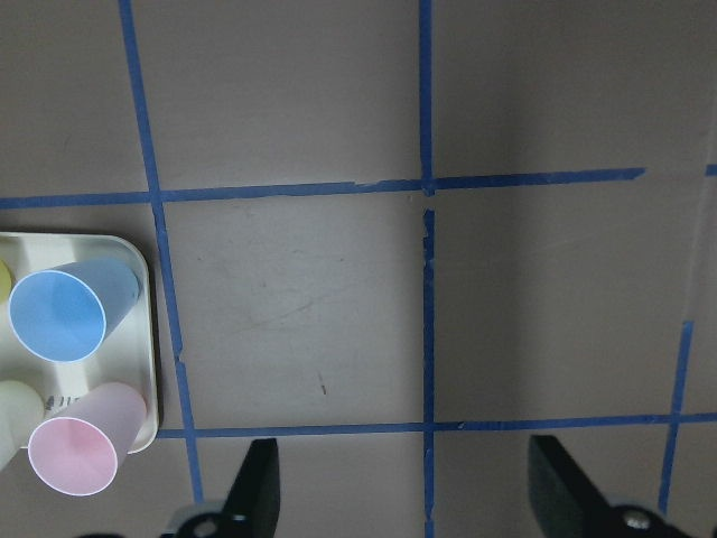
Input: How far is the cup near (78, 448) from me, looking through this camera? [inches] Answer in a sentence.
Output: I'd estimate 19 inches.
Input: Left or right of the gripper: the cup near (78, 448)? Answer in a sentence.
Output: I'm going with left.
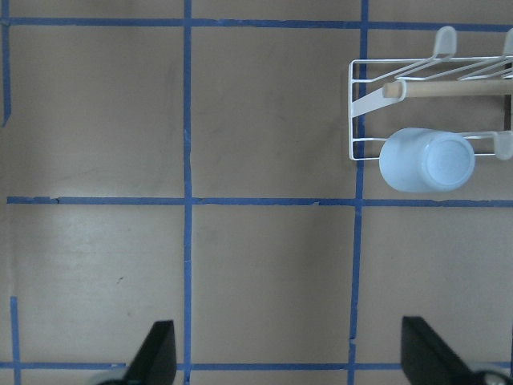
Input: How far is the cup near (421, 160) from me, looking through this camera? [inches] Answer in a sentence.
Output: I'd estimate 14 inches.
Input: Left or right of the gripper: the cup near (421, 160)? Answer in a sentence.
Output: I'm going with right.
